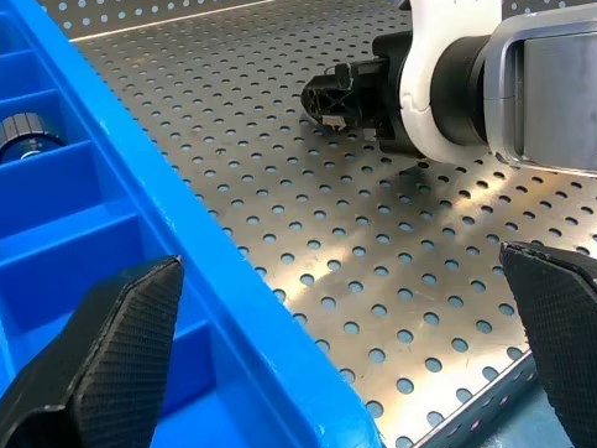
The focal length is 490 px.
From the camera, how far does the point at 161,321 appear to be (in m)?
0.093

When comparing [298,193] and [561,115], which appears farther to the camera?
[298,193]

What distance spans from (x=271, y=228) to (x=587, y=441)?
17.2 centimetres

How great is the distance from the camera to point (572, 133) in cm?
15.1

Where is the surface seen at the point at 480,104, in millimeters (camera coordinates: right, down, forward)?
(68, -45, 180)

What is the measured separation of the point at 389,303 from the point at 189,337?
9.6 cm

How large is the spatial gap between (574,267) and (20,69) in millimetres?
290

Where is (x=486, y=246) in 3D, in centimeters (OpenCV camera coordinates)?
(9.0, 1.1, 23.4)

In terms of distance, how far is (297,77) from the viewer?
1.143 feet

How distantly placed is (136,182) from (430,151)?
0.398 feet

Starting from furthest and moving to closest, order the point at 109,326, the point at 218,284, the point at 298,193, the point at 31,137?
the point at 298,193 > the point at 31,137 > the point at 218,284 > the point at 109,326

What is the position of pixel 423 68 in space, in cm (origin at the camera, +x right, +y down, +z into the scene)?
(5.0, -6.2, 19.3)

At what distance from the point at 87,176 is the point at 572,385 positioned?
20.0 cm

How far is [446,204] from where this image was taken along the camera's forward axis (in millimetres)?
257

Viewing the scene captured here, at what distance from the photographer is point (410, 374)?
7.22 inches

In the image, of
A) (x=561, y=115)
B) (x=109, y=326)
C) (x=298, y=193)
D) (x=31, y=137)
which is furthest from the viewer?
(x=298, y=193)

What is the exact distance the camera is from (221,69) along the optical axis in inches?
13.84

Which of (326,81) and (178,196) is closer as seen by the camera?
(178,196)

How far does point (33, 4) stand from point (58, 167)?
0.469 feet

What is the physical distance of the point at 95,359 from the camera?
0.220ft

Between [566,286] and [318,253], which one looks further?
[318,253]

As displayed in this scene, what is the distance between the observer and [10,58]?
0.855ft

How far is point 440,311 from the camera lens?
205 mm
